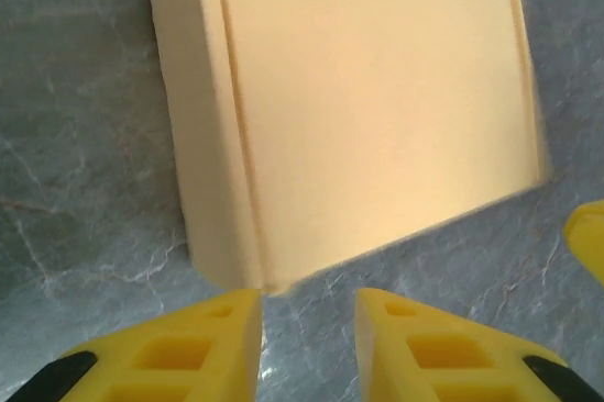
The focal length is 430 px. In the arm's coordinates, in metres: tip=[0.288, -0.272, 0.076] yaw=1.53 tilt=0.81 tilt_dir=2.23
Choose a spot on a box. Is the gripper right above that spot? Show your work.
Box: pixel (348, 71)
Spot straight below the gripper: (235, 278)
Gap right in the image ≈ 0.030 m
Gap up in the image ≈ 0.058 m
Image right, in the arm's axes = (cos(yaw), sin(yaw)) = (cos(1.53), sin(1.53)) = (0.041, 0.999)
Image up, in the arm's axes = (-sin(yaw), cos(yaw)) = (-0.999, 0.041)
Move = gap right × image right + gap up × image up = 0.030 × (0.041, 0.999) + 0.058 × (-0.999, 0.041) = (-0.057, 0.032) m
Goal = tip + move = (0.288, -0.272) + (-0.057, 0.032) = (0.231, -0.240) m
Distance to move = √((-0.057)² + 0.032²) = 0.065 m
Lined up (within 0.02 m)? 0.065 ≥ 0.02, so no
